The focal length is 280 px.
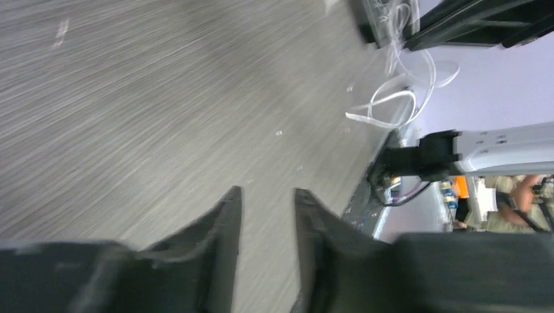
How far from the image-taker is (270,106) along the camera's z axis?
0.366 meters

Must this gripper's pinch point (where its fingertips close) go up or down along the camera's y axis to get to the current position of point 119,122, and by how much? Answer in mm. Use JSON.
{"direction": "up", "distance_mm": 47}

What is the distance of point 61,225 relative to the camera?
0.197 meters

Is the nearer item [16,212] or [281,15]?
[16,212]

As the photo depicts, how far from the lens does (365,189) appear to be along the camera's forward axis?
54.6 cm

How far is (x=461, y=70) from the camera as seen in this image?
0.722 m

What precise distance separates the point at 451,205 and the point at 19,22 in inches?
46.07

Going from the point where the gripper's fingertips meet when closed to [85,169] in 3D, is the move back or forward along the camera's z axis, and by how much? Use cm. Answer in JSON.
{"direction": "forward", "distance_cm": 6.1}

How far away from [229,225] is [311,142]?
13.64 inches

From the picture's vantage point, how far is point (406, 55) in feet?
2.519

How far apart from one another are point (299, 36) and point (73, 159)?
34.1 cm

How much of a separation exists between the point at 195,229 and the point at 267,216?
0.867 feet

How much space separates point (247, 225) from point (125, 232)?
13.1cm

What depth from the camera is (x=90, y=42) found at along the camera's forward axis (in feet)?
0.718

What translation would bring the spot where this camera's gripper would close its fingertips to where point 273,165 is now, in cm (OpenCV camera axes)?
(-0.1, -0.7, 21.2)

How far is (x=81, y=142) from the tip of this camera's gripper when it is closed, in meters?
0.158

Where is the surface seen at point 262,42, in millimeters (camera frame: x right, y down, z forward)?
(-19, -149, 365)

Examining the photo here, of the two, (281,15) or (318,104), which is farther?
(318,104)

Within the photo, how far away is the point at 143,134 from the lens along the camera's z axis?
24.4 centimetres

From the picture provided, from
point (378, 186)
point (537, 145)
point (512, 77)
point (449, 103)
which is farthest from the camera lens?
point (449, 103)

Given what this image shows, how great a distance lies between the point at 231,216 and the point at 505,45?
237mm

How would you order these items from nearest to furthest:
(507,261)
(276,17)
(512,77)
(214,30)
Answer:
(507,261), (214,30), (276,17), (512,77)

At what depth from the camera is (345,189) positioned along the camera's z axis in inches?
19.31

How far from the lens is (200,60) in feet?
0.961

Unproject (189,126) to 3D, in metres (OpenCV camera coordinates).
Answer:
(-0.086, -0.030, 0.278)

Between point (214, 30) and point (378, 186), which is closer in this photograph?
point (214, 30)

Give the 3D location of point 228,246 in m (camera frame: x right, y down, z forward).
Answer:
(-0.012, 0.023, 0.072)
